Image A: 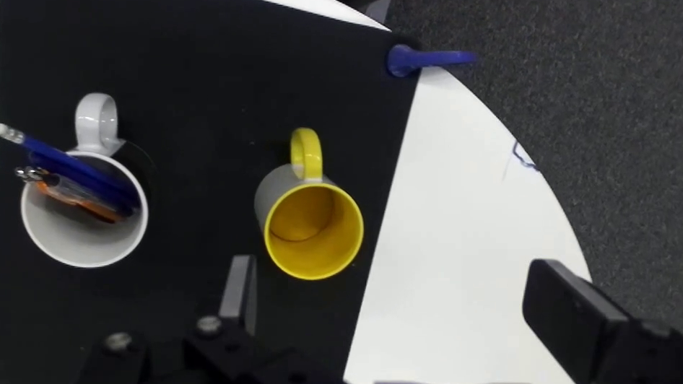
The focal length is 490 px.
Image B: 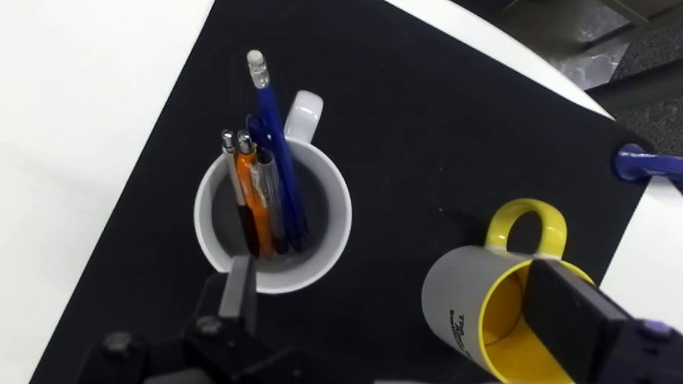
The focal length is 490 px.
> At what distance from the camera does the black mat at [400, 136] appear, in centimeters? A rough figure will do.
Around 39 cm
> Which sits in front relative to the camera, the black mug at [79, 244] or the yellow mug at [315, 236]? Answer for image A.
The black mug
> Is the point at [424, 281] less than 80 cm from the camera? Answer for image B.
Yes
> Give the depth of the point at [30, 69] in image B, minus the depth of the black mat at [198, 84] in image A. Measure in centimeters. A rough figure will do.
-10 cm
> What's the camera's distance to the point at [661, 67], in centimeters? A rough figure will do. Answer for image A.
Around 144 cm
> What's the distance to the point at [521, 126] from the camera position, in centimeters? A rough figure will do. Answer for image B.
Around 41 cm
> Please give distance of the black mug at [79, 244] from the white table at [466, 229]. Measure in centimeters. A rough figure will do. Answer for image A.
Around 38 cm
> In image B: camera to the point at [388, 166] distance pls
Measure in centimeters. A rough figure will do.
Around 39 cm
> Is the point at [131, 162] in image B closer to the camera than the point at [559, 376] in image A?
Yes
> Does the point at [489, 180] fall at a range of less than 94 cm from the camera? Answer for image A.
Yes
